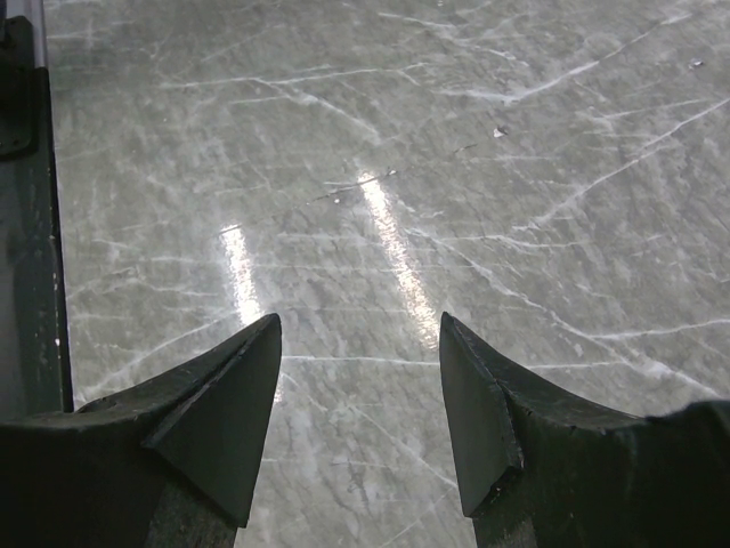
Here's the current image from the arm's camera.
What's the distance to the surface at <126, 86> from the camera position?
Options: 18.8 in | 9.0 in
18.8 in
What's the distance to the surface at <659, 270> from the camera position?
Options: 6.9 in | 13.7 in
13.7 in
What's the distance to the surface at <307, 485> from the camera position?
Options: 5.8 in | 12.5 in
12.5 in
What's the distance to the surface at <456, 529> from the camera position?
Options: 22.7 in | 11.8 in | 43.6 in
11.8 in
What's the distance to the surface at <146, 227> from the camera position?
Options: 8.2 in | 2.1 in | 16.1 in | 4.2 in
16.1 in
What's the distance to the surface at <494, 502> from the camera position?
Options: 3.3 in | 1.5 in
3.3 in
